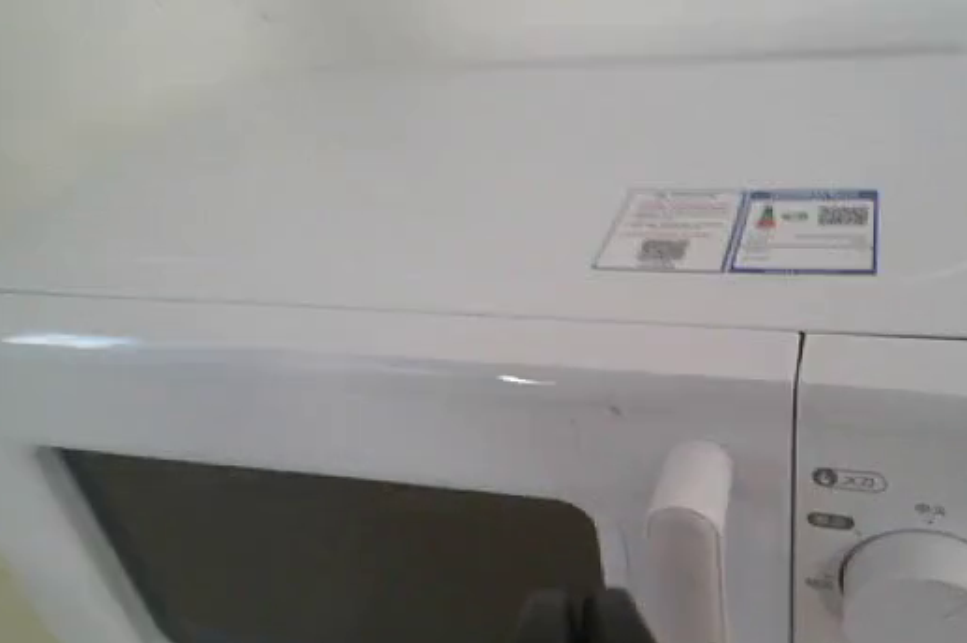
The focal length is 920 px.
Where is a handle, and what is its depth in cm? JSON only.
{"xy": [683, 563], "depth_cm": 25.5}
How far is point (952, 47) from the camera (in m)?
0.48
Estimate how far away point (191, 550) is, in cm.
39.7
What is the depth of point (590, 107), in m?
0.47
